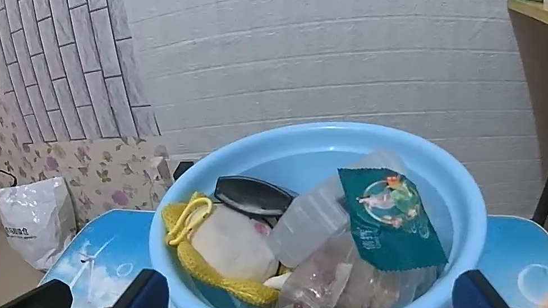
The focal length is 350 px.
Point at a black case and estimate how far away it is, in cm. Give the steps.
Position in the image: (253, 194)
Opposite edges: (244, 215), (260, 179)
Span in pixels = sqrt((260 - 244)**2 + (215 - 179)**2) = 39 px
Real span ~ 2.8 cm
Depth = focal length * real span / span in pixels = 350 * 2.8 / 39 = 25.1 cm
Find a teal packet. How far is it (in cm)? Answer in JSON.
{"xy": [391, 222], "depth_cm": 20.1}
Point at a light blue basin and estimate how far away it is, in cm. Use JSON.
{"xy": [466, 242], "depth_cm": 20.1}
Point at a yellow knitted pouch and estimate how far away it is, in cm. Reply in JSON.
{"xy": [208, 275], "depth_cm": 21.0}
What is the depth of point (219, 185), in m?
0.250
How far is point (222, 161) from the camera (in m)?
0.327
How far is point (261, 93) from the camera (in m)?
0.789
